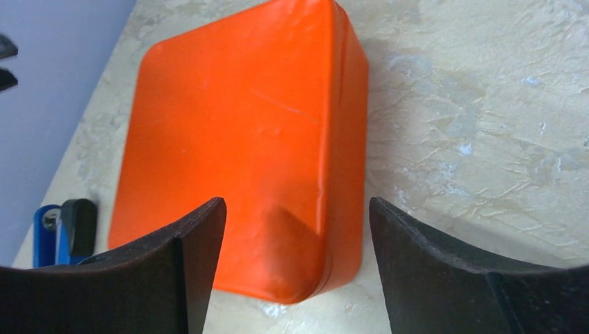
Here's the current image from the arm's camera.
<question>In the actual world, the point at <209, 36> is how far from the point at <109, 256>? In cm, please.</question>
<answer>18.6 centimeters</answer>
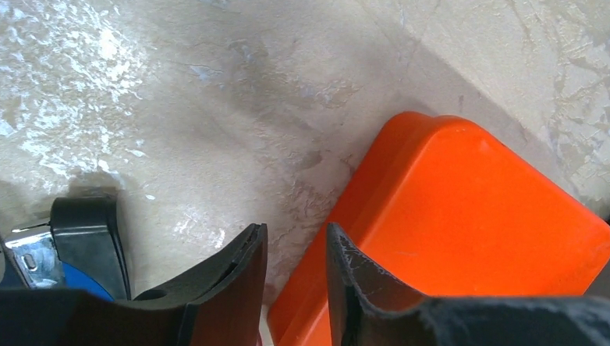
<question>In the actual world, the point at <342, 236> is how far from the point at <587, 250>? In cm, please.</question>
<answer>18.3 centimeters</answer>
